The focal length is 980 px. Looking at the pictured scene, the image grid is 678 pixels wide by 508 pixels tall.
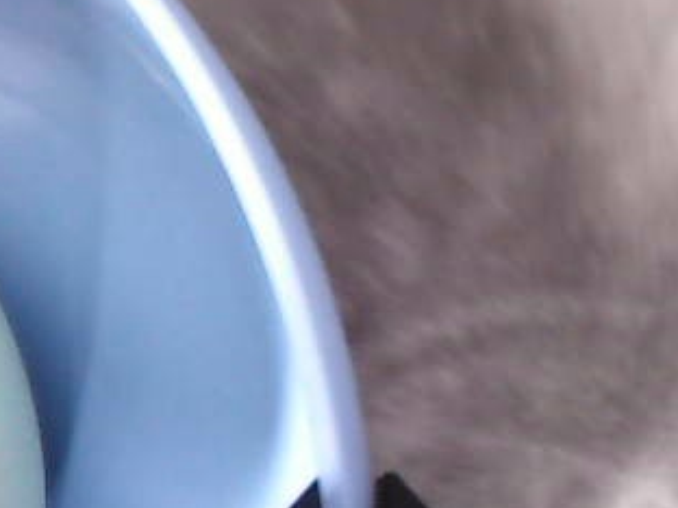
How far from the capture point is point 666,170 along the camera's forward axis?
12.6 cm

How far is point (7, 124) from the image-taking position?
163 millimetres

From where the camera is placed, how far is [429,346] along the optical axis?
14.3 cm

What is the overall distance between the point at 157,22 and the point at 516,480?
7.8cm

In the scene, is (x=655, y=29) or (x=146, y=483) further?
(x=146, y=483)

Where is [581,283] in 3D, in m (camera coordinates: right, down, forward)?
(0.033, 0.004, 0.132)

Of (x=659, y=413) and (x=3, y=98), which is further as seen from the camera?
(x=3, y=98)

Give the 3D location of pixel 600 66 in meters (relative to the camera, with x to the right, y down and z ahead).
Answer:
(0.034, -0.025, 0.129)

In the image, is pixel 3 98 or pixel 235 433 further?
pixel 3 98

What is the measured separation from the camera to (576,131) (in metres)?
0.131

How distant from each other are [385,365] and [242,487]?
0.028 metres

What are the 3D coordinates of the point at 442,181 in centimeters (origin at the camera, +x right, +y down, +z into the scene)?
(1.5, -1.0, 14.0)

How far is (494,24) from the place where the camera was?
13.6 cm

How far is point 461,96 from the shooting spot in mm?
139

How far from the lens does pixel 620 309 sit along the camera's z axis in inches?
5.09

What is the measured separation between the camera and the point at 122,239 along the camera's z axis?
0.151 m

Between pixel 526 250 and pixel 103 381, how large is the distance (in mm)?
71

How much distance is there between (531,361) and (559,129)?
0.106 feet

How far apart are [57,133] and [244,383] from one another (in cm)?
5.2

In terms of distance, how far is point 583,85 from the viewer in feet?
0.428

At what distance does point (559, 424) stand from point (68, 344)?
0.080 m
